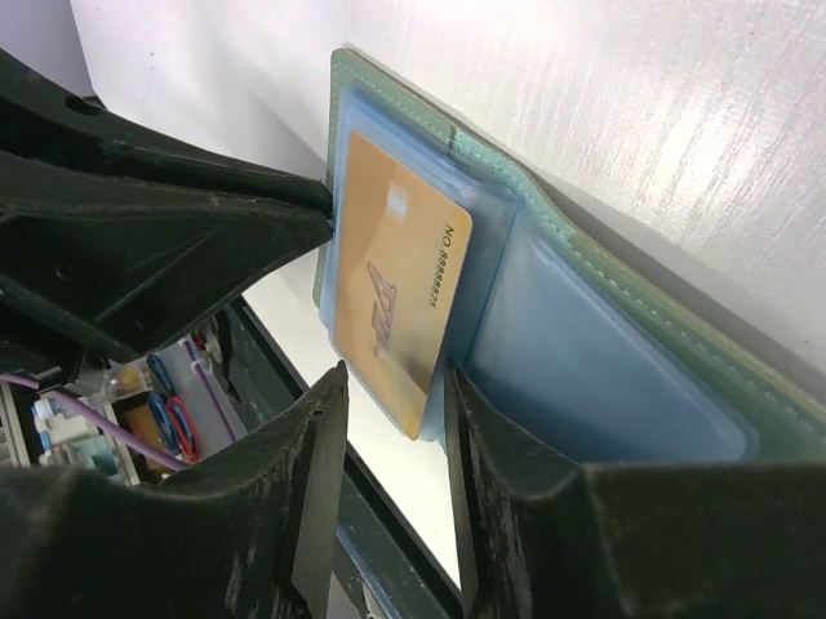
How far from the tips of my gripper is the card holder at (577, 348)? about 59 millimeters
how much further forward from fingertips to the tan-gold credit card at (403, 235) about 22 millimeters
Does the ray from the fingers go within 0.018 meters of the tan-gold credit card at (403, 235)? no
